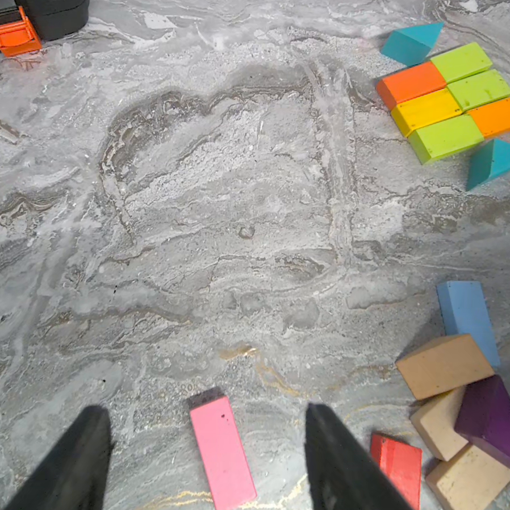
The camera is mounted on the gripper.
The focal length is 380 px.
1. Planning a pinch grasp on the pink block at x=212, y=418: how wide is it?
About 0.028m
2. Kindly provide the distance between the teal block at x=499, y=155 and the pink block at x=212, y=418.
About 0.317m
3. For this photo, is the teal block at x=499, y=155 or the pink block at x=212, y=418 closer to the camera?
The pink block
